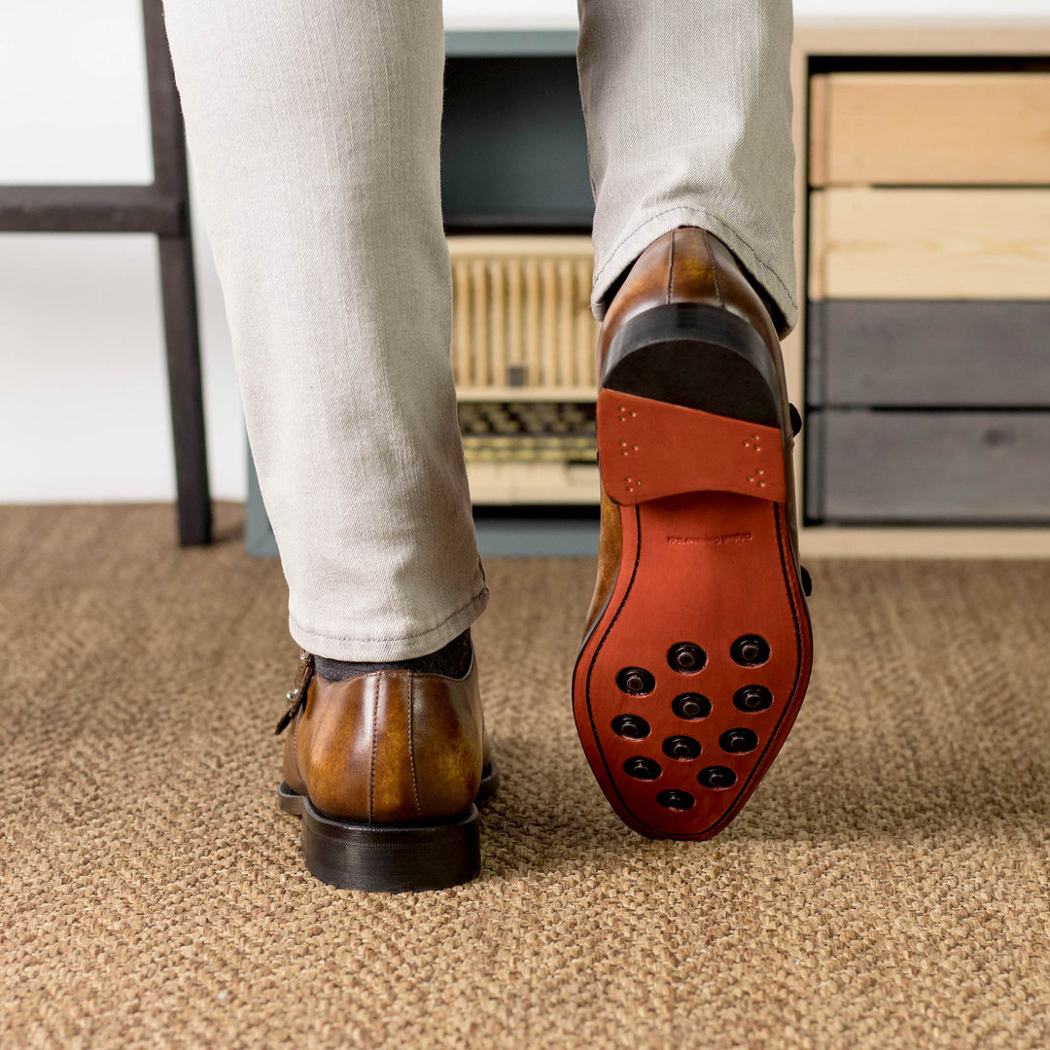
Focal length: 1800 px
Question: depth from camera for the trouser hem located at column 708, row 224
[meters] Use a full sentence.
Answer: Along the camera's viewing axis, the trouser hem located at column 708, row 224 is 0.772 m out.

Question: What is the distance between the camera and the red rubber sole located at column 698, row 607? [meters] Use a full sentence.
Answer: The estimated depth of the red rubber sole located at column 698, row 607 from the camera is 0.773 m.

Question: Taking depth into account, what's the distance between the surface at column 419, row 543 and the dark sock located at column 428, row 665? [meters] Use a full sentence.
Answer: distance from the surface at column 419, row 543 to the dark sock located at column 428, row 665 is roughly 0.061 m

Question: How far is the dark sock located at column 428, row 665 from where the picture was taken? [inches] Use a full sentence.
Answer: Looking through the camera, the dark sock located at column 428, row 665 is about 33.2 in away.

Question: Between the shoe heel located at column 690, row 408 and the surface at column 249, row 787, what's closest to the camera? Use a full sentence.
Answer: In this photo, of the shoe heel located at column 690, row 408 and the surface at column 249, row 787, the one closer to the camera is the shoe heel located at column 690, row 408.

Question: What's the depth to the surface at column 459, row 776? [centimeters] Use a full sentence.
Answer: The estimated depth of the surface at column 459, row 776 from the camera is 83.7 cm.

